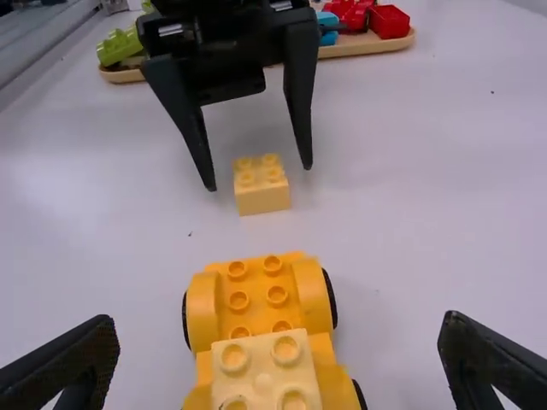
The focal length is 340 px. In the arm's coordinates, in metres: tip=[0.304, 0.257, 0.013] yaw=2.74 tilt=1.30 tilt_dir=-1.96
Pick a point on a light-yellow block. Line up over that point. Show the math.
Light-yellow block: pixel (266, 367)
Where the gripper would land: (280, 354)
Error right in the picture ≈ -0.005 m
Error up in the picture ≈ -0.003 m
Picture right, in the arm's axes = (cos(yaw), sin(yaw)) = (cos(2.74), sin(2.74)) = (-0.920, 0.391)
Picture up, in the arm's axes = (-sin(yaw), cos(yaw)) = (-0.391, -0.920)
Move = error right × picture right + error up × picture up = -0.005 × (-0.920, 0.391) + (-0.003) × (-0.391, -0.920) = (0.006, 0.001) m
New position = tip + move = (0.304, 0.257) + (0.006, 0.001) = (0.310, 0.258) m
Distance to move = √(0.006² + 0.001²) = 0.006 m
Lined up before moving (within 0.02 m)? 0.006 < 0.02, so yes
